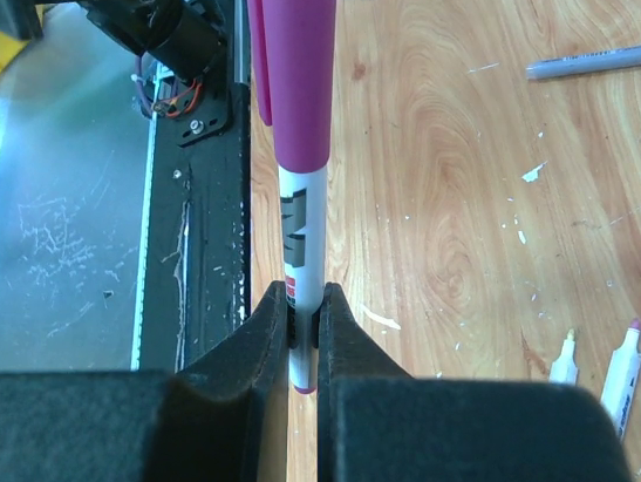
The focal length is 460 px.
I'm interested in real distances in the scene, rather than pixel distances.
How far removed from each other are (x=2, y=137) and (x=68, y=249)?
1.040 ft

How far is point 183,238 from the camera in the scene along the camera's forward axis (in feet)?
1.417

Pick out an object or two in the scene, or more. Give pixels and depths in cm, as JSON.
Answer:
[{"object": "white barrel", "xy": [302, 221], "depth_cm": 10.2}]

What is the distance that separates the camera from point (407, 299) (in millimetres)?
309

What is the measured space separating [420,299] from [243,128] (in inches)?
9.62

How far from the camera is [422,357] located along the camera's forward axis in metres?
0.293

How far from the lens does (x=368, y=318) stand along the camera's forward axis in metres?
0.319

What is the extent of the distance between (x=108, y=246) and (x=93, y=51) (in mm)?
325

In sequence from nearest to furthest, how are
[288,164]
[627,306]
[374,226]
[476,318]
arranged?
1. [288,164]
2. [627,306]
3. [476,318]
4. [374,226]

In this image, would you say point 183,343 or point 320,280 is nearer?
point 320,280

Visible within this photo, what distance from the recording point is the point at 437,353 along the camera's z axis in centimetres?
28.9

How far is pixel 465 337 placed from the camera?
0.929 feet

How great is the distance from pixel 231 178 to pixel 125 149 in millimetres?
177

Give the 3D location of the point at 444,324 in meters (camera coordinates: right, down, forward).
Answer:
(0.080, 0.053, 0.292)

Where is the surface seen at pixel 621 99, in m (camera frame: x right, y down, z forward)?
(0.186, -0.088, 0.275)

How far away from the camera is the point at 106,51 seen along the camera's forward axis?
2.028 ft

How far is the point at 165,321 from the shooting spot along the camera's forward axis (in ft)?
1.355

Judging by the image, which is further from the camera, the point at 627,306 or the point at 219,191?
the point at 219,191
